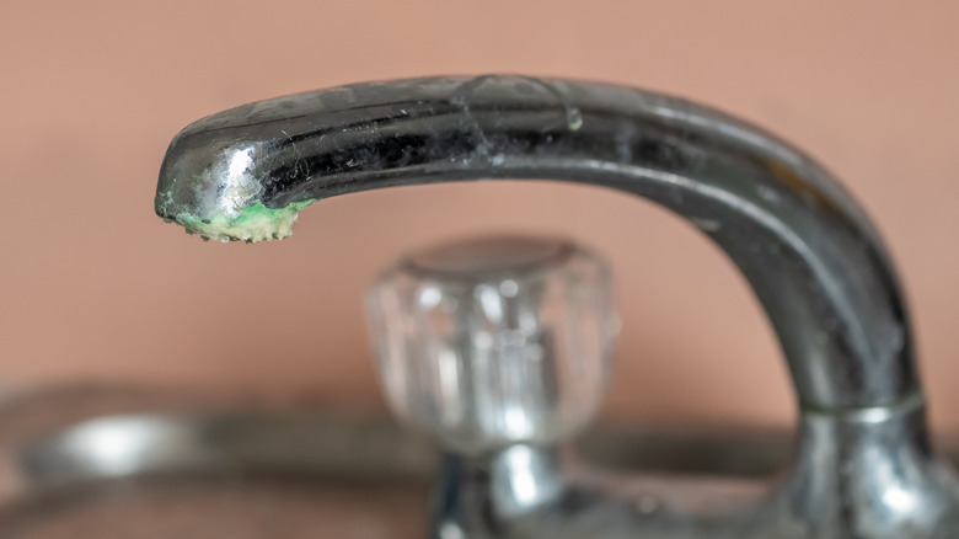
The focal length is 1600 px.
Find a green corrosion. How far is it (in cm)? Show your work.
Position in the image: (246, 223)
Endpoints: (177, 223), (315, 201)
Apparent size = √((315 − 177)² + (223 − 201)²) = 140 px
True size ≈ 2.1 cm
Distance = focal length × true size / apparent size = 1600 × 2.1 / 140 = 24.0 cm
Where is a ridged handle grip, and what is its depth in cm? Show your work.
Position in the image: (496, 341)
Endpoints: (375, 346), (616, 331)
Apparent size = √((616 − 375)² + (346 − 331)²) = 241 px
True size ≈ 5.5 cm
Distance = focal length × true size / apparent size = 1600 × 5.5 / 241 = 36.5 cm
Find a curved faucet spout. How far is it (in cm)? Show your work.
Position in the image: (579, 144)
Endpoints: (192, 126), (893, 279)
Apparent size = √((893 − 192)² + (279 − 126)²) = 718 px
True size ≈ 12.5 cm
Distance = focal length × true size / apparent size = 1600 × 12.5 / 718 = 27.9 cm
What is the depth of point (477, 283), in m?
0.360
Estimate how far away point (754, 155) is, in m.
0.295
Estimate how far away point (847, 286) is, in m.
0.313
